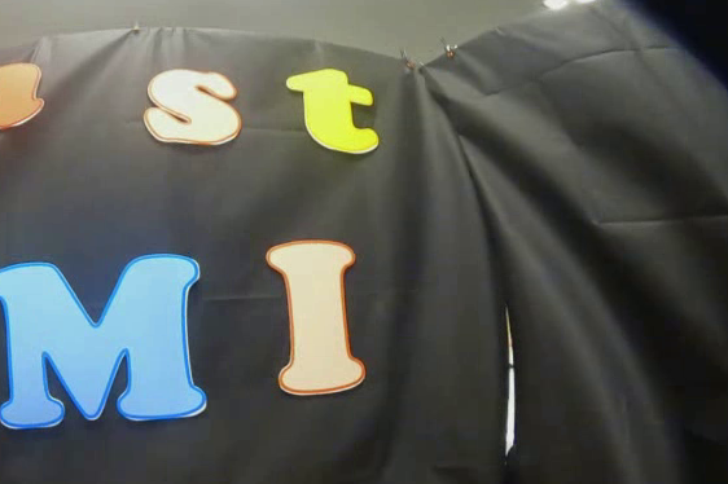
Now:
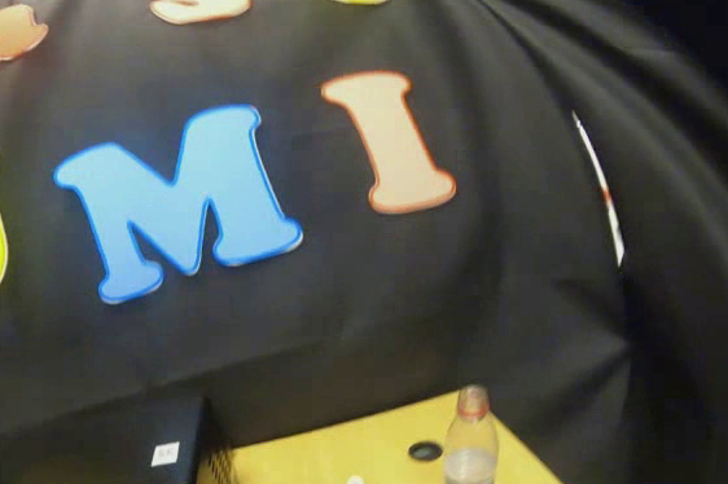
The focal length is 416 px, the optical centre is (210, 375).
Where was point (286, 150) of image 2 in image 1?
[214, 314]
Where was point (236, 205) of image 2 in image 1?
[150, 362]
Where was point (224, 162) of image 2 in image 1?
[151, 315]
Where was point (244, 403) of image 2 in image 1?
out of view
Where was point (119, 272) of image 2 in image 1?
[22, 400]
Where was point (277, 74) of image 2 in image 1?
[234, 220]
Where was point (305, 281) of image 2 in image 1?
[197, 447]
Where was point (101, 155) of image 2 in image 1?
[38, 274]
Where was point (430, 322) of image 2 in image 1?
out of view
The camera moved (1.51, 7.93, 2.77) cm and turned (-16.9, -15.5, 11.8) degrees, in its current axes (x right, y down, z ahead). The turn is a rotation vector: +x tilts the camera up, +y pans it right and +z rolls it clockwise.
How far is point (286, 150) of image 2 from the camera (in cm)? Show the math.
In image 1: (214, 314)
Lens distortion: too large to triangulate
Depth by eye ≈ 52.5 cm
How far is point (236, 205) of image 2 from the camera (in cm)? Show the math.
In image 1: (150, 362)
Lens distortion: too large to triangulate
Depth by eye ≈ 56.3 cm
